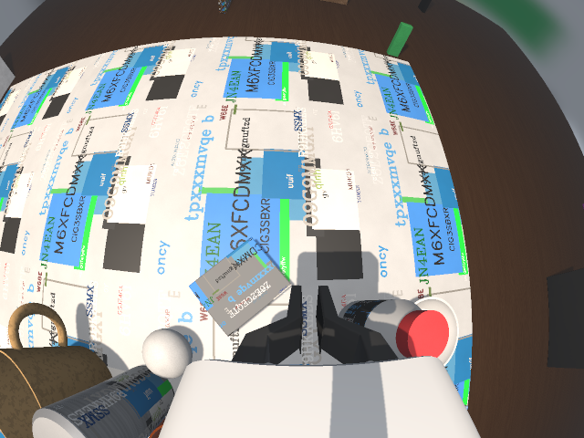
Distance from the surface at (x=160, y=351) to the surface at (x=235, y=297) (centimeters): 7.6 centimetres
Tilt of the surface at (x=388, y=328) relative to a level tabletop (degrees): 67°
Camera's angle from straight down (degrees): 19°
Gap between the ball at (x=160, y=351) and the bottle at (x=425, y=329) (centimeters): 12.6 centimetres
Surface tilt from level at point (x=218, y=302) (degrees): 0°
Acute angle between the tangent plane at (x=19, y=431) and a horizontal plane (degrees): 88°
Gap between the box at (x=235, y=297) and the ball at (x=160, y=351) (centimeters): 3.0 centimetres
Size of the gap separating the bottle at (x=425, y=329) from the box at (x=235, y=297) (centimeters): 5.2 centimetres
